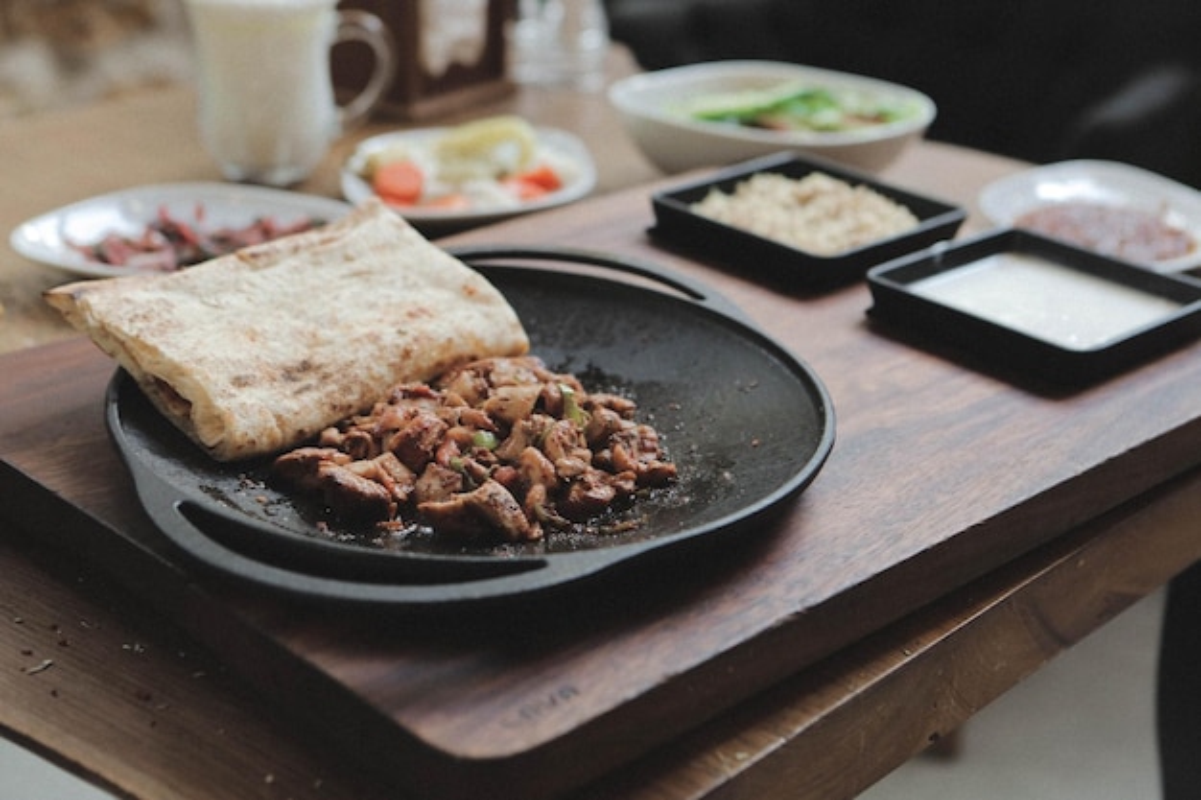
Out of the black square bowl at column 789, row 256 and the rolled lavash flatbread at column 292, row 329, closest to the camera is the rolled lavash flatbread.
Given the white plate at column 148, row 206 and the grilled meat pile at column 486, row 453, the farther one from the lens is the white plate.
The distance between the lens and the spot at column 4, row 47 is 1327 mm.
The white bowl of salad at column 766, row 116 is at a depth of 1031 mm.
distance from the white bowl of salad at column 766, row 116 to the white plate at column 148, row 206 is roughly 327 mm
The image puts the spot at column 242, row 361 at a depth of 675 mm.
